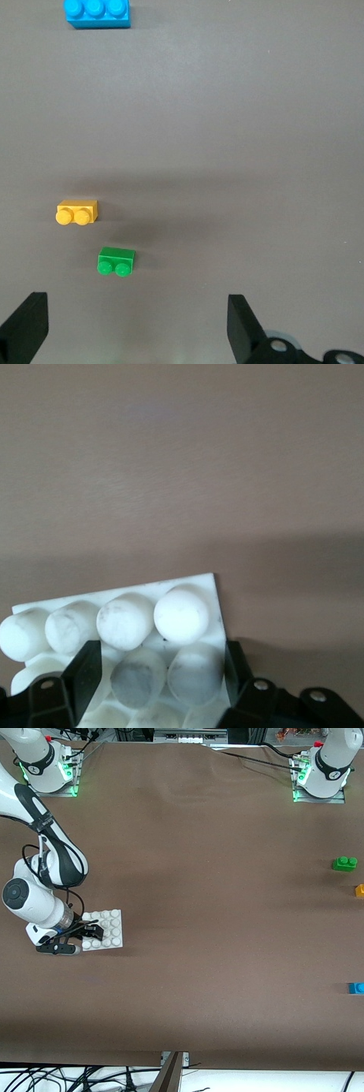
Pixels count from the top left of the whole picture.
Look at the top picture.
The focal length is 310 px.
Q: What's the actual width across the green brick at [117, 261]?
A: approximately 6.5 cm
